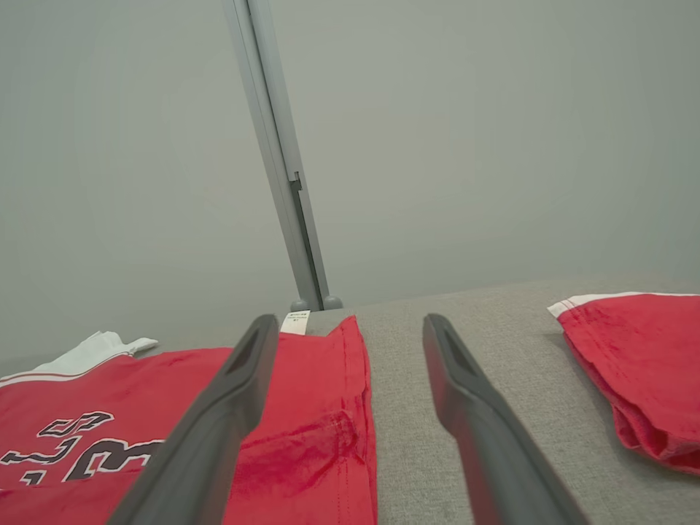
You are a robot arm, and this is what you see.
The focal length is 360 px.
Please report the distance between the lens and the point at (682, 138). [cm] Return JSON.
Answer: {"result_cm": 63.8}
How far does the point at (12, 47) lie from the point of view of this shot, in cm? Return JSON.
Answer: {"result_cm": 62.3}
Between the point at (9, 465) and the point at (494, 242), which is at greater depth? Return JSON.
Answer: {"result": "point at (494, 242)"}
Of the point at (671, 37) and the point at (34, 237), is the latter farther from the camera? Return JSON.
Answer: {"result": true}
Estimate the true distance between the point at (553, 221) and the point at (9, 465). [cm] Return JSON.
Answer: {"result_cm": 82.1}
What's the distance from my viewpoint to the point at (553, 221), in cm? Return JSON.
Answer: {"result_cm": 69.7}
